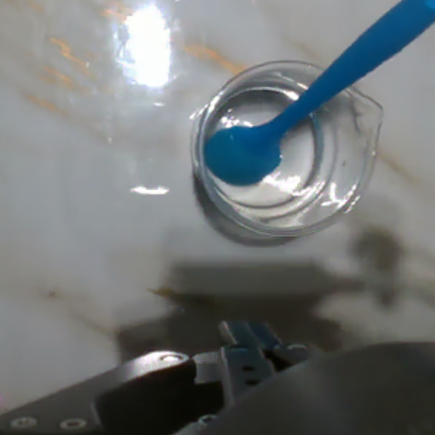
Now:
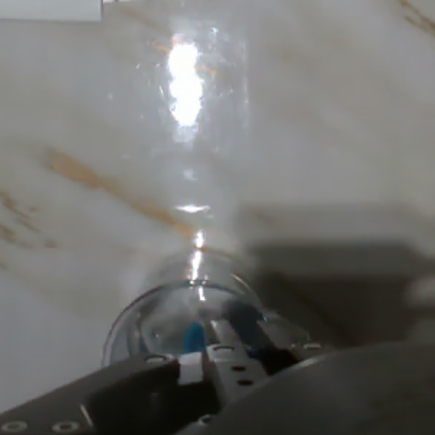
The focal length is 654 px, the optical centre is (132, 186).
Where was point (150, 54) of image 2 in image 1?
out of view
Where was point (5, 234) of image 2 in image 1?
[63, 81]
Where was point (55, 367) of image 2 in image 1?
[116, 206]
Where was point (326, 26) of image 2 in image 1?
out of view
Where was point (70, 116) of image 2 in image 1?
out of view
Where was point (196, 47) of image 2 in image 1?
out of view
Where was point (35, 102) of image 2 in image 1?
out of view
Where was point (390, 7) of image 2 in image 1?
out of view
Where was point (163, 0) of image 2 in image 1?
out of view
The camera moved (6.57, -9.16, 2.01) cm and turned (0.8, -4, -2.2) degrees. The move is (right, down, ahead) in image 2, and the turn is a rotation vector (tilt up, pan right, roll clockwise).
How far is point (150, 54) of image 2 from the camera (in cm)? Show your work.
In image 1: out of view, so can't triangulate
Estimated depth ≈ 38.6 cm
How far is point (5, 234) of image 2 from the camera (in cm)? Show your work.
In image 1: (63, 81)
Lens distortion: small
Corrected for the turn = (63, 81) rotated by (-0.8, 4, 2.2) degrees = (113, 89)
Shift in y = 89 - 234 = -145 px
Pixels from centre = 89 - 186 = -97 px
Depth = (focal length × move down - pixels from centre × move ahead) / shift = (654 × (-9.16) - (-97) × 2.01) / (-145) = (-5990.64 - (-194.97)) / (-145) = -5795.67 / (-145) = 40.0 cm
